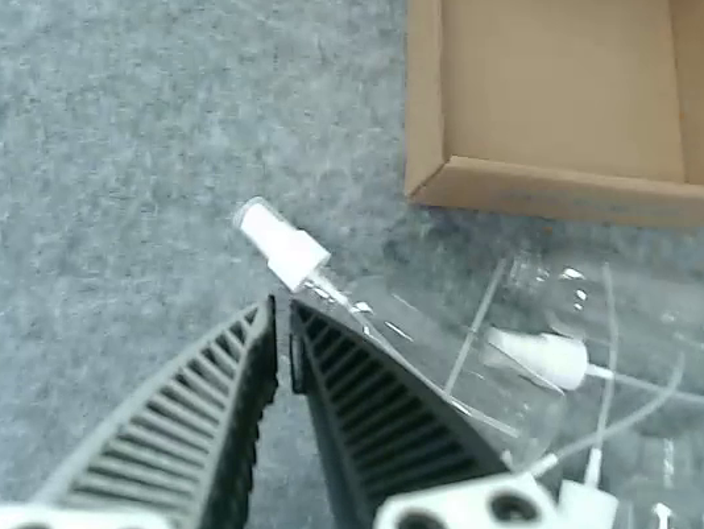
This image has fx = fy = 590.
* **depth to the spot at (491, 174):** 9.0 in
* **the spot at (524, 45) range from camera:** 11.9 in
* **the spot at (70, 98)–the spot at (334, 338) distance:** 7.8 in
